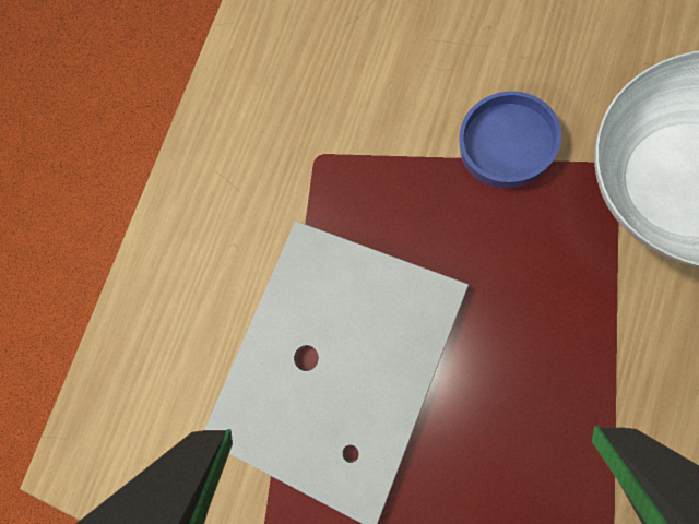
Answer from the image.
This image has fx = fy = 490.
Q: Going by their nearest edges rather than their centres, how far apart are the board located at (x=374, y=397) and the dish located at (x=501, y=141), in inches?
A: 3
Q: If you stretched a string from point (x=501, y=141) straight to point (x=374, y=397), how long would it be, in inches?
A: 8
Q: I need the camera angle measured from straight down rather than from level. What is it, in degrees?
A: 16
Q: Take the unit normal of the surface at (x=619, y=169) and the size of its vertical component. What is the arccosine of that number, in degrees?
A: 38
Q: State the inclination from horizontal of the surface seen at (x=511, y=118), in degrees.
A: 0
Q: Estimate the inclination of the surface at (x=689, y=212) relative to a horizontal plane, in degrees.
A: 0
